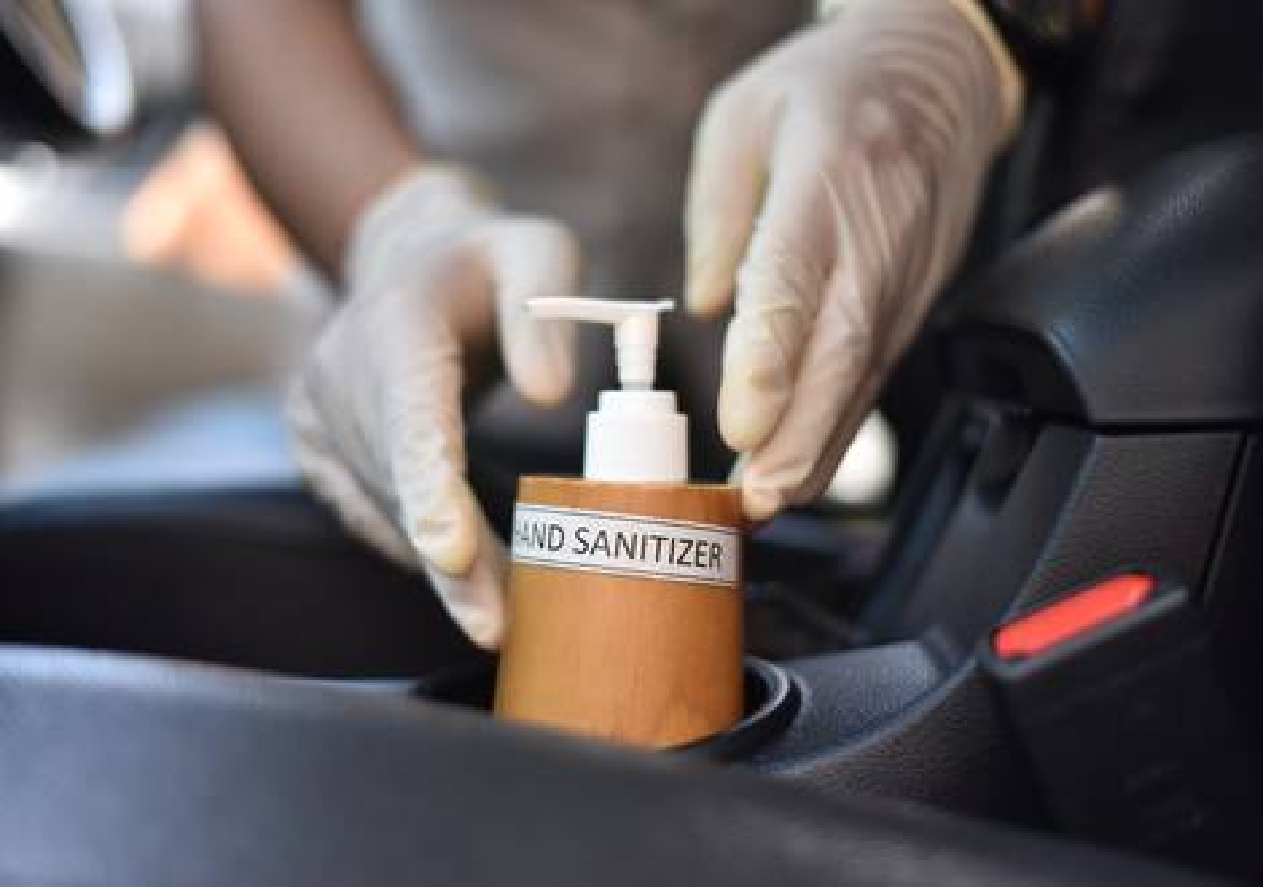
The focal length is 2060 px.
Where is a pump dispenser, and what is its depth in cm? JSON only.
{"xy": [624, 565], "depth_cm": 59.0}
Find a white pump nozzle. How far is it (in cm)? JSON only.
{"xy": [632, 409], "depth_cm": 61.4}
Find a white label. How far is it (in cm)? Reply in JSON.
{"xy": [627, 544], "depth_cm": 59.2}
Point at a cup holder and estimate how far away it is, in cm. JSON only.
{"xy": [718, 748], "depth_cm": 58.9}
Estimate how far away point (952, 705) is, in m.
0.588
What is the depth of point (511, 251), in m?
0.851
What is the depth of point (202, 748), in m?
0.460
